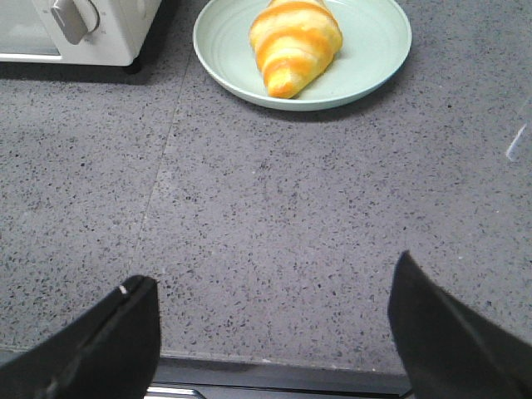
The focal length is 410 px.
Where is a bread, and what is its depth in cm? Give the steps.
Pixel: (293, 42)
Edge pixels: (255, 59), (338, 27)
Span in the image = √((338 − 255)² + (59 − 27)²) = 89 px
True span ≈ 7.7 cm
Distance = focal length × true span ÷ span in the image = 410 × 7.7 ÷ 89 = 35.5 cm
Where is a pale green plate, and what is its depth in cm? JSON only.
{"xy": [377, 41], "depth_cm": 39.1}
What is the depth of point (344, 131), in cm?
33.9
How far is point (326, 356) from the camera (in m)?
0.240
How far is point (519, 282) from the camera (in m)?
0.261
